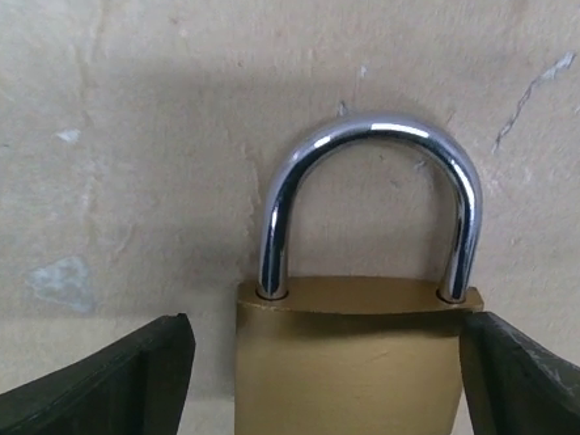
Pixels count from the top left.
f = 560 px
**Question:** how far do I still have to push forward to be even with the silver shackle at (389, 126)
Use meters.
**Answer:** 0.029 meters

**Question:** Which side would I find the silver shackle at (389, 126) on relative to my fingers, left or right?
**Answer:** right

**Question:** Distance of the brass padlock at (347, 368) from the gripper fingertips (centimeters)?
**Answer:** 1.7 centimeters

